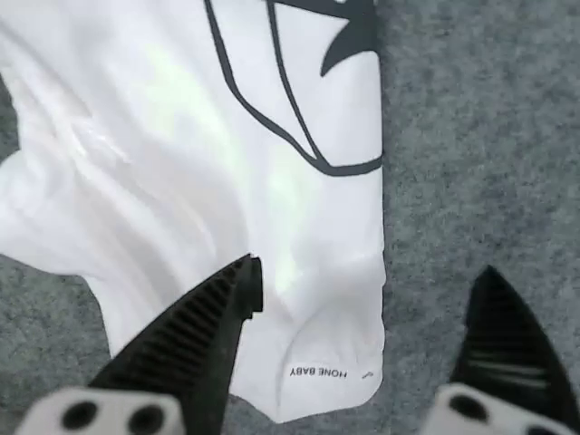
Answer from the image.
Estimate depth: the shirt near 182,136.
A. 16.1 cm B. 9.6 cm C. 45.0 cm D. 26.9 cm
A
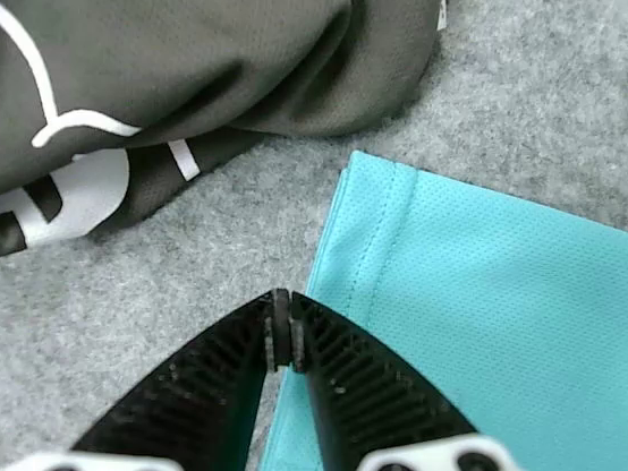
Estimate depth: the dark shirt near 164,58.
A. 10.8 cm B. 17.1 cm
A
